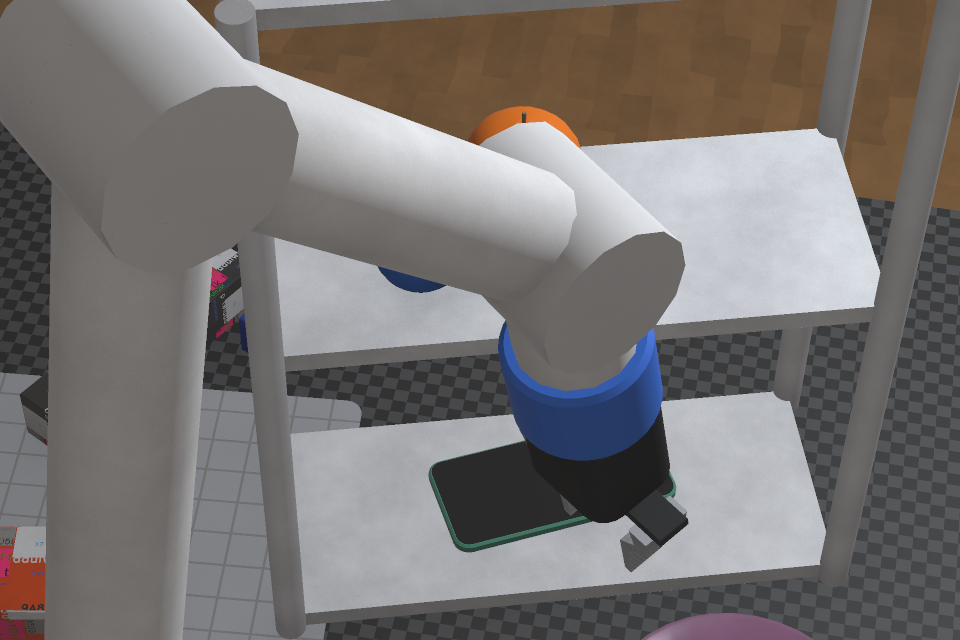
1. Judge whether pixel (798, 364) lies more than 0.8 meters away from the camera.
Yes.
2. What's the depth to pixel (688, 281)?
It's about 1.34 meters away.
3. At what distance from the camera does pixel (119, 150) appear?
It's 0.72 meters away.
